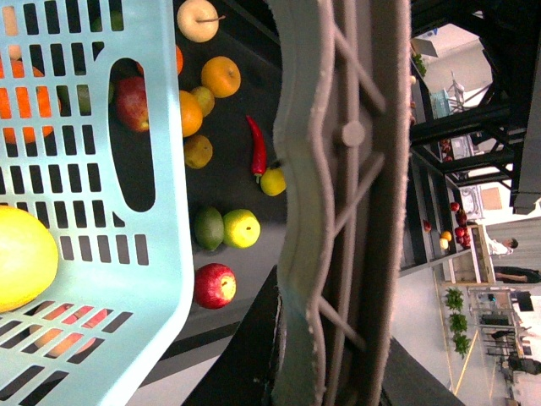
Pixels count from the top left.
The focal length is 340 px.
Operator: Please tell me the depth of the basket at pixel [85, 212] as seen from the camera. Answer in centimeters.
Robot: 24.1 centimeters
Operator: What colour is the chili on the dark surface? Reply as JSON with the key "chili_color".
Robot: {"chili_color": "red"}
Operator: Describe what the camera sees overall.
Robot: A pale ribbed gripper finger reaches across the middle of the view, over a dark surface scattered with colourful fruit and a chili. A light blue basket with slotted sides is on the left, and the rest of a room with some greenery can be seen on the right.
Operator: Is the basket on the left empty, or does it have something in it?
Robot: The basket is not empty, as there is a yellow fruit in it.
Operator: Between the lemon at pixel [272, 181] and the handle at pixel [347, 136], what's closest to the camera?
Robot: The handle
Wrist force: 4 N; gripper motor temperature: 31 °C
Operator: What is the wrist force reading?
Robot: 4 N
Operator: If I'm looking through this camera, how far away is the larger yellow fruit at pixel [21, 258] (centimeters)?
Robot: 21.7 centimeters
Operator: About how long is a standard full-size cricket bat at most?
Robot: About 96.5 cm (38 inches)
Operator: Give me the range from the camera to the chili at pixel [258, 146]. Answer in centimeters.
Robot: 78.6 centimeters
